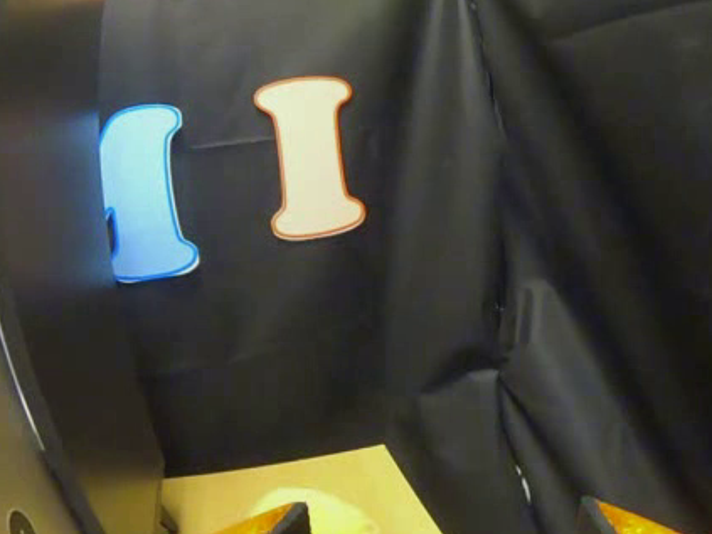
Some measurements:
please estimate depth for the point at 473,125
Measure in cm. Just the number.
84.8

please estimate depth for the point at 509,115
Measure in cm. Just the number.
80.1

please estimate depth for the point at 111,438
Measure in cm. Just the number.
42.9

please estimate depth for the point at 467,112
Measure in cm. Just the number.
85.1

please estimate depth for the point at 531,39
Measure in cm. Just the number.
70.2

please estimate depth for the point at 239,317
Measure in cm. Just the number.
83.4

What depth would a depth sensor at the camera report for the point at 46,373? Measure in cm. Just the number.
31.6

